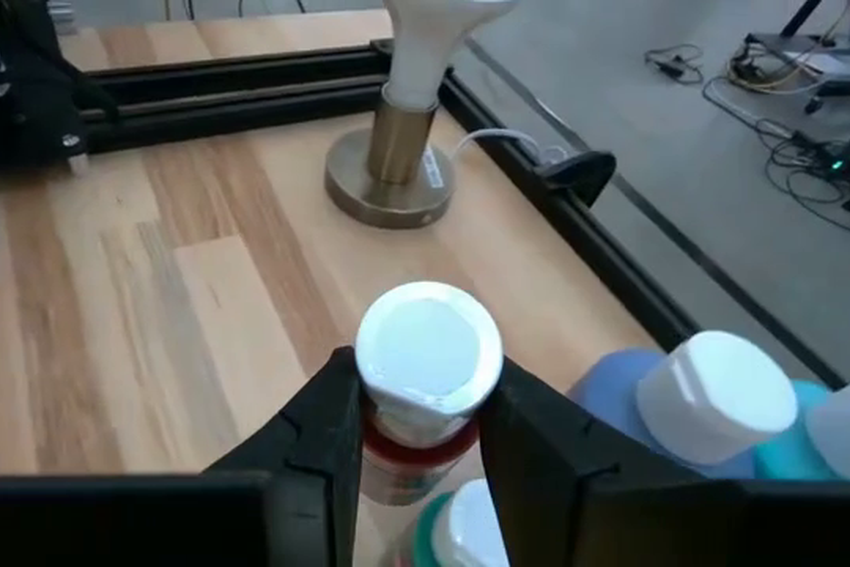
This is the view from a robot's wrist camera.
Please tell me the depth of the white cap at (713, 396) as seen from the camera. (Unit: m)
0.118

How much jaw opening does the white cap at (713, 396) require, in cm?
3.4

